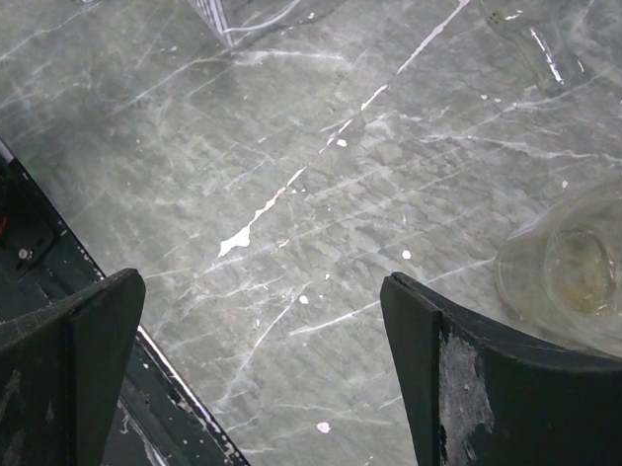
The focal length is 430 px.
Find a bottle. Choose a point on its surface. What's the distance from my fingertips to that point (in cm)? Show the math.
Where the fingertips would meet: at (261, 281), depth ≈ 14.9 cm
Bottle: at (591, 266), depth ≈ 31.8 cm
Forward = object depth − fingertip depth = 31.8 − 14.9 = 16.9 cm
Right of the fingertips ≈ 24.1 cm
Down from the fingertips ≈ 1.1 cm
Total distance = √(forward² + right² + down²) = √(16.9² + 24.1² + 1.1²) = 29.5 cm
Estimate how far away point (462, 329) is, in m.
0.089
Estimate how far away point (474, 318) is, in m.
0.098
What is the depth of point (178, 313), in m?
0.406
